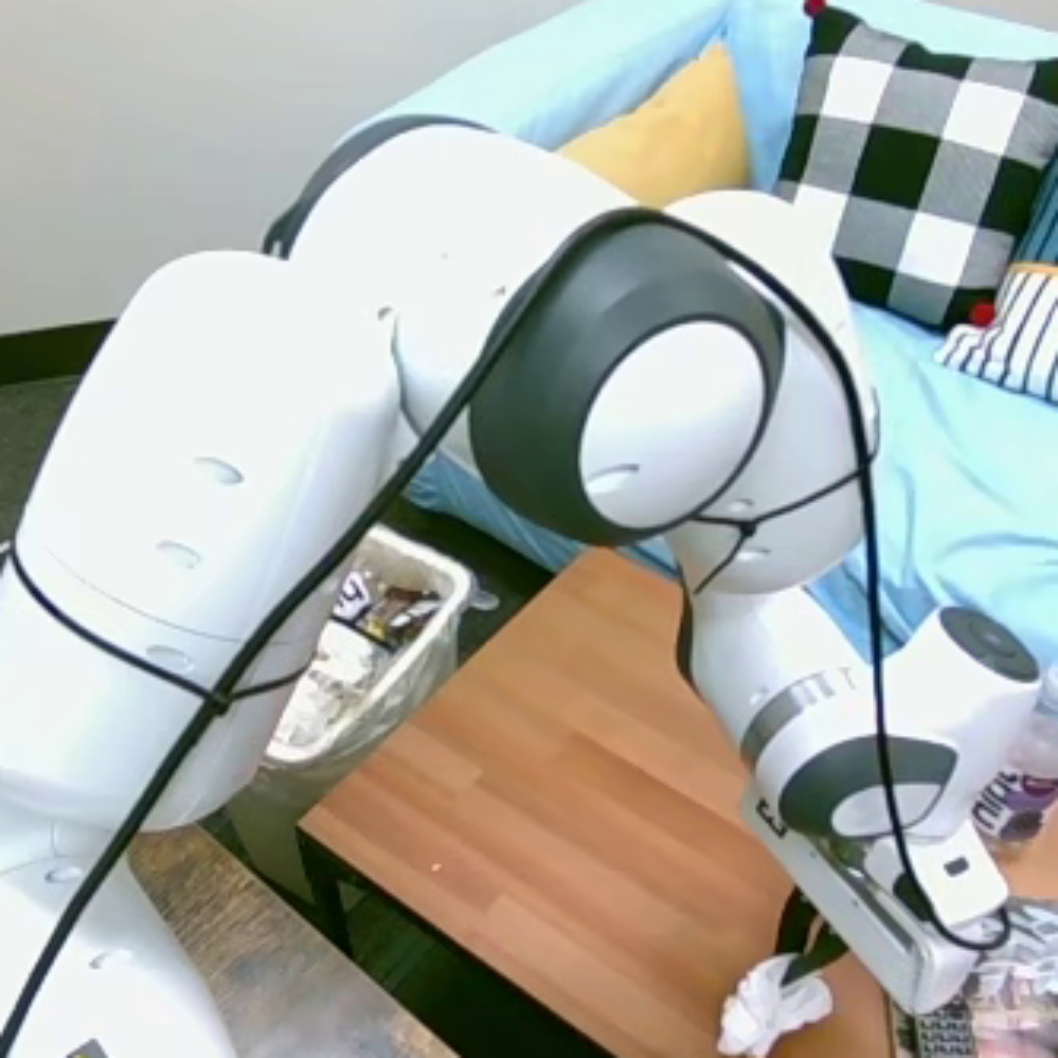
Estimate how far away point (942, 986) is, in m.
0.785
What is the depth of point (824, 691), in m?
0.704
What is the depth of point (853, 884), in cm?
83.7
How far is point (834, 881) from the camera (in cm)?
85.1
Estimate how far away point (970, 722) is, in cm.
71.0
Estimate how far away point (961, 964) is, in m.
0.783
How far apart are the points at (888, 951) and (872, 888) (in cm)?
4.2
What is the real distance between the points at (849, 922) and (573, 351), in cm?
60.9
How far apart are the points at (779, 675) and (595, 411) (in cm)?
39.9
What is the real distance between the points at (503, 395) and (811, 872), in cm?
60.1
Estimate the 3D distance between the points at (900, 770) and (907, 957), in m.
0.185
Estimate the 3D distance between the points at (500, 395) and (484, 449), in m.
0.020
